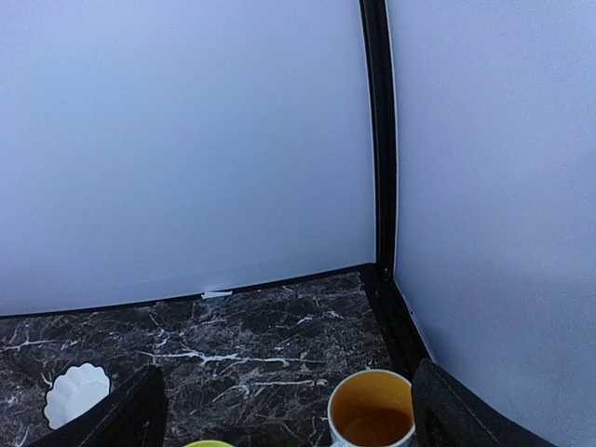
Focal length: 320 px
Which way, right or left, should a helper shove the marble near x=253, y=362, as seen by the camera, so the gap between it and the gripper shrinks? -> right
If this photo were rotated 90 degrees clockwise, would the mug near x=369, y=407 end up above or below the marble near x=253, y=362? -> below
